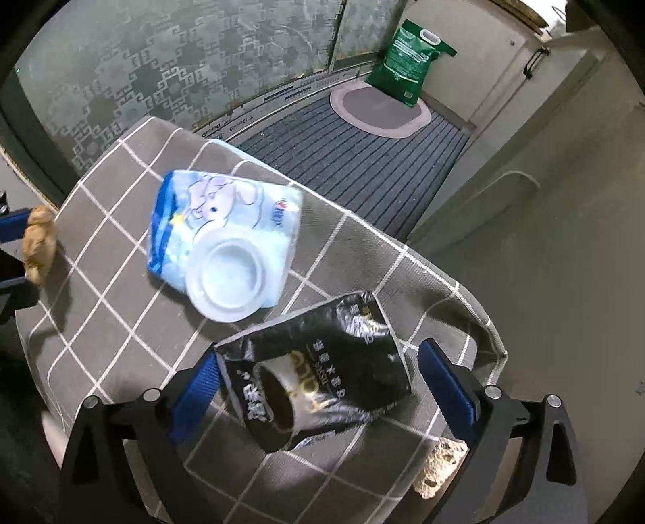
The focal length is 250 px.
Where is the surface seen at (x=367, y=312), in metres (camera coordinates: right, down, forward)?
(0.019, 0.017, 0.099)

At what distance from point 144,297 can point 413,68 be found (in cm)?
123.4

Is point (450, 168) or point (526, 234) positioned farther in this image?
point (450, 168)

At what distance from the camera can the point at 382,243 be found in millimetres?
111

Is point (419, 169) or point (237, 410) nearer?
point (237, 410)

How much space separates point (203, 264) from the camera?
106mm

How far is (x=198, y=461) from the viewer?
8.4 cm

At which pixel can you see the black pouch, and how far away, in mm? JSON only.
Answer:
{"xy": [319, 383], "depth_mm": 86}

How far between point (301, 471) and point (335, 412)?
0.05 meters

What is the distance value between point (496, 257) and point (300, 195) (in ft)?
0.99

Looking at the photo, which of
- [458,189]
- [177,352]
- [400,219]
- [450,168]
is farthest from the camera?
[450,168]

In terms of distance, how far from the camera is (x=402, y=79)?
2.681 feet

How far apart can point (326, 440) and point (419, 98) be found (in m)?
1.41

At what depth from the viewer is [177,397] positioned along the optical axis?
6.6 cm

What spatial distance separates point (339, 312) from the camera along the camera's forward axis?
0.10 meters

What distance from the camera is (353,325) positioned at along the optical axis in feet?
0.32

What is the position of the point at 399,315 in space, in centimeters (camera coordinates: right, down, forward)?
(3.8, 2.1, 11.6)

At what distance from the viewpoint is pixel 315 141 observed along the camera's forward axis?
74.1 cm
